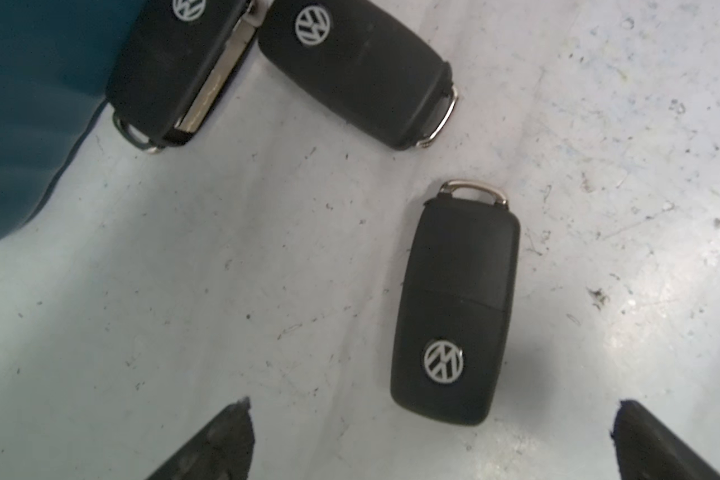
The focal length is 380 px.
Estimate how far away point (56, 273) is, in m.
0.144
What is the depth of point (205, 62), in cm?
12.3
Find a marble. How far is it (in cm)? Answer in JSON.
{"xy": [687, 33], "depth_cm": 11.5}
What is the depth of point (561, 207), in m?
0.120
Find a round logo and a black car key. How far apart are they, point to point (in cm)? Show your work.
Round logo: pixel (442, 359), depth ≈ 11.0 cm
Black car key: pixel (453, 321), depth ≈ 11.0 cm
Difference in the image plane ≈ 1.1 cm
Depth difference = 11.0 − 11.0 = 0.0 cm
Total distance = √(difference in the image plane² + depth difference²) = √(1.1² + 0.0²) = 1.1 cm
